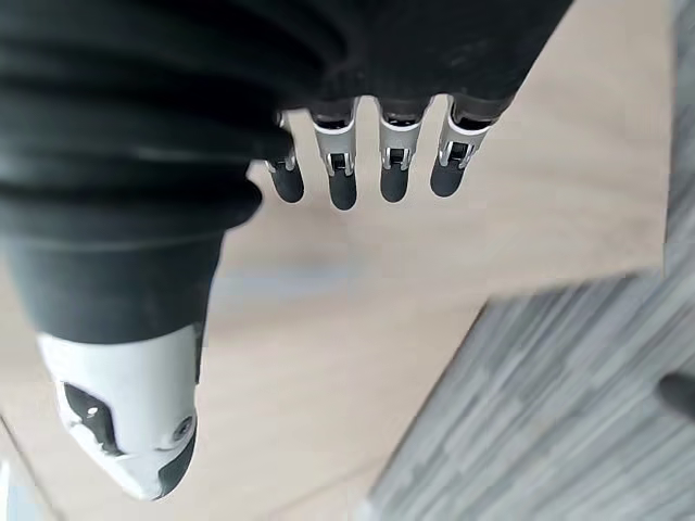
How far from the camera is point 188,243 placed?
0.066 metres

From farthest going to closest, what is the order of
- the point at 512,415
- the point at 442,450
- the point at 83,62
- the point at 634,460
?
the point at 442,450, the point at 512,415, the point at 634,460, the point at 83,62

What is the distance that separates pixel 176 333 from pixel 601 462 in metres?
0.906

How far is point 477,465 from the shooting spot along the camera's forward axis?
945 millimetres

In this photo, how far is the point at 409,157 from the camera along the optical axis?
0.597 feet

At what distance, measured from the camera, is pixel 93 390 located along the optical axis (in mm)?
75

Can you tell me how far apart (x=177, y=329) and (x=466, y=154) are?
0.500 feet

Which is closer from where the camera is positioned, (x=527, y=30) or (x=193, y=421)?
(x=527, y=30)

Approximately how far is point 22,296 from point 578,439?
0.928 metres

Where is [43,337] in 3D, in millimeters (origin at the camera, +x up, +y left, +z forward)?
(-12, 57, 70)

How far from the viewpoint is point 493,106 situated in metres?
0.100

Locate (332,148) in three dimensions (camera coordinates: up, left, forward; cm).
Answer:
(6.2, -0.2, 16.5)

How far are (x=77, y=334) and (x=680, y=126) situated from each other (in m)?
0.754

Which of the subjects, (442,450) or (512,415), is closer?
(512,415)

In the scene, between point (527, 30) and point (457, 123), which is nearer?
point (527, 30)

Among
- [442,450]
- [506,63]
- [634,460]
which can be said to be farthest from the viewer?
[442,450]

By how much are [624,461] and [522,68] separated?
0.862 meters

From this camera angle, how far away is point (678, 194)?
525 mm

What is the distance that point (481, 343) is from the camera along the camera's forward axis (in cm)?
88.1

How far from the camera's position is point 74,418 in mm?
77

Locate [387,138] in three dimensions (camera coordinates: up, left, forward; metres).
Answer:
(0.064, -0.027, 0.158)

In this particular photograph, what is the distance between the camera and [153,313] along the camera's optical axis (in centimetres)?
7.0

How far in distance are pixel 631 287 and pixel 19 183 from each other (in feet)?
2.622
